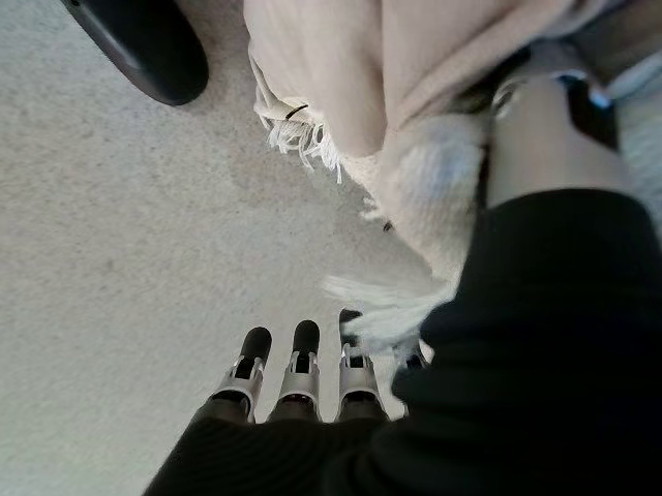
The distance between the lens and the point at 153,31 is 22.8 cm.
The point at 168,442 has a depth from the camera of 43.8 cm.
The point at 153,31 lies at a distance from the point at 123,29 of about 1.9 cm.
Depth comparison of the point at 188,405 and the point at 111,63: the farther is the point at 188,405.
